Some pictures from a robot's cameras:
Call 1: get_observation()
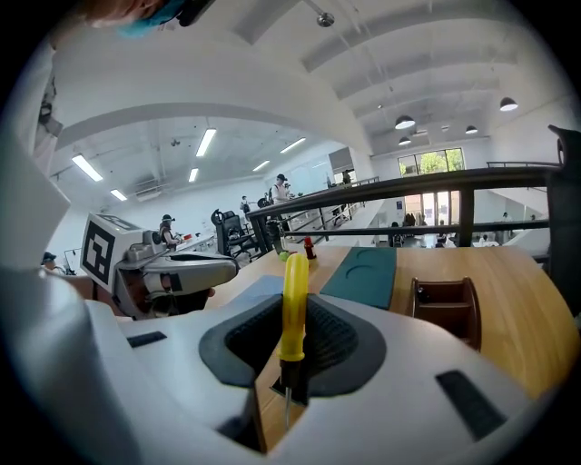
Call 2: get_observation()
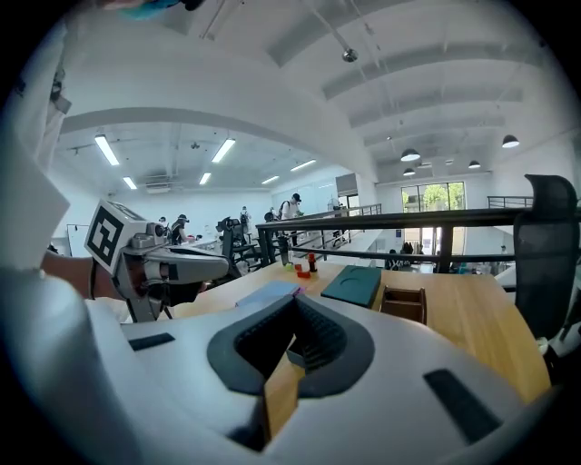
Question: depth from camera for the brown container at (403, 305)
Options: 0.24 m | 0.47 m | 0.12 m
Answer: 0.24 m

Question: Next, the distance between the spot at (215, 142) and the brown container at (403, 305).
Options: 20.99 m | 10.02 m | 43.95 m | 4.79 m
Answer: 4.79 m

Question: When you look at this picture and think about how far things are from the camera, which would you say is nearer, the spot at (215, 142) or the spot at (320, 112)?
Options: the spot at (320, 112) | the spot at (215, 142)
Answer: the spot at (320, 112)

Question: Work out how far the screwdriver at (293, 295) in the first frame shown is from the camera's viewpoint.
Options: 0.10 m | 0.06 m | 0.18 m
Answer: 0.10 m

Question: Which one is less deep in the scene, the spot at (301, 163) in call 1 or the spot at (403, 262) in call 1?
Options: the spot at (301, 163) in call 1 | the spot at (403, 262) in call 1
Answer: the spot at (403, 262) in call 1

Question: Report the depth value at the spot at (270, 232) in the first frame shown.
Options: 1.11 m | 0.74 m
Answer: 0.74 m

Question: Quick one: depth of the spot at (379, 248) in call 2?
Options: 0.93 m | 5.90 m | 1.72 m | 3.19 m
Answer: 5.90 m

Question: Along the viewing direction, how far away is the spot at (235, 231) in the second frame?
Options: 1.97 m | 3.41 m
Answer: 3.41 m

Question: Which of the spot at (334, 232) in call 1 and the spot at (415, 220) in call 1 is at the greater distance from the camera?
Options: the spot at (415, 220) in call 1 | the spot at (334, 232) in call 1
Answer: the spot at (415, 220) in call 1

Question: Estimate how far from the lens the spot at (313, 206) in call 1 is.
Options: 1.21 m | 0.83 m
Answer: 0.83 m

